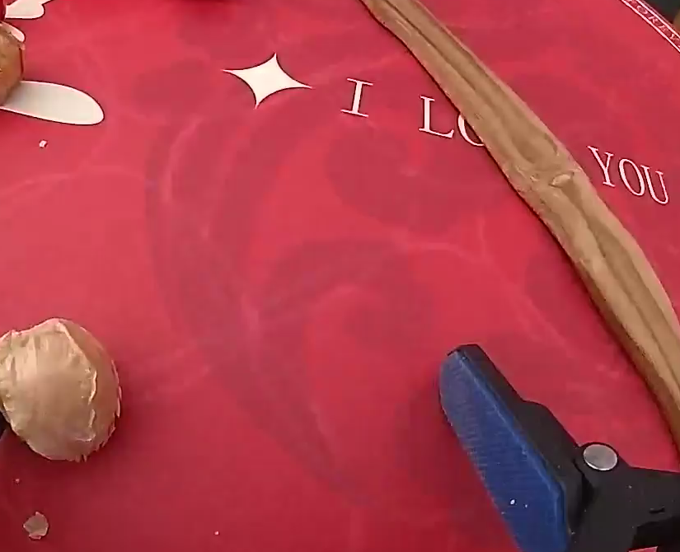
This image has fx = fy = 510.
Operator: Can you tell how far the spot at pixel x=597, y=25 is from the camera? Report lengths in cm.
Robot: ~23.7 centimeters
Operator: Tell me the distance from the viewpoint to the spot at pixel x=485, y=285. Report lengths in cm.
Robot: ~14.0 centimeters
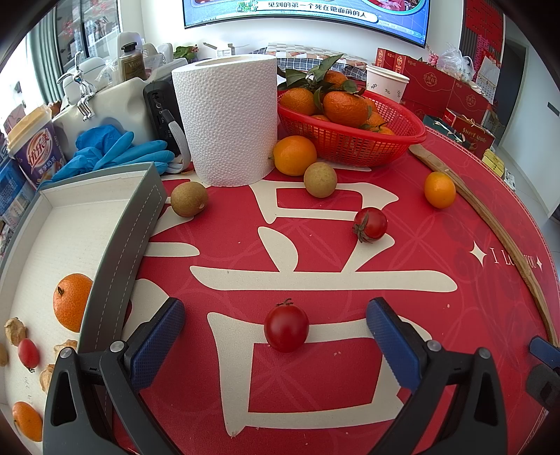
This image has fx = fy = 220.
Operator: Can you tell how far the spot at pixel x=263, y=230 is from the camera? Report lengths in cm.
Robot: ~14.4 centimeters
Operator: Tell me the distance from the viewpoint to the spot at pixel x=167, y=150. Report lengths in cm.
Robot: ~19.3 centimeters
